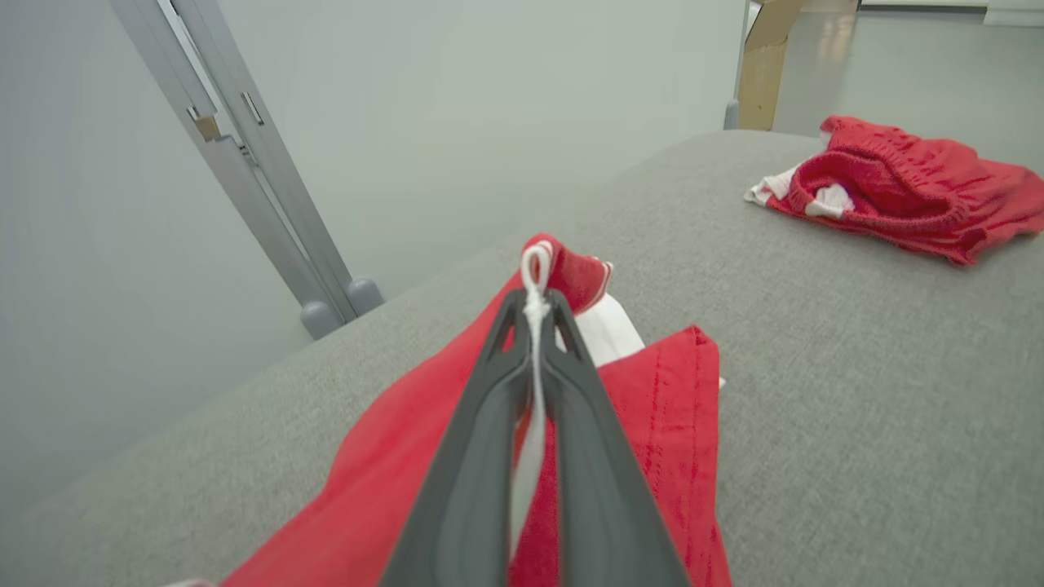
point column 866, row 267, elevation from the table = 0.0cm
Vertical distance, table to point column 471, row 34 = 13.2cm
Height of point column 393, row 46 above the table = 13.9cm
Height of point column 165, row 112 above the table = 13.4cm
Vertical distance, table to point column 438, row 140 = 1.6cm
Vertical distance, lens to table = 17.1cm
